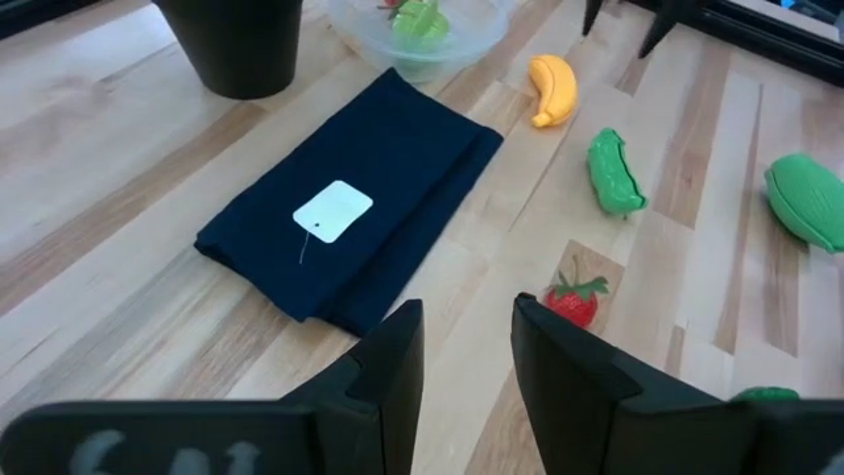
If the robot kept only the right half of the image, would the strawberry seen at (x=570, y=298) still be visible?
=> Yes
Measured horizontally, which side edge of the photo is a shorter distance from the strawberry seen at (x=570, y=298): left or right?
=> Right
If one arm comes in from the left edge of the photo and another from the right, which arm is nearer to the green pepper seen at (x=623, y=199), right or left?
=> Right
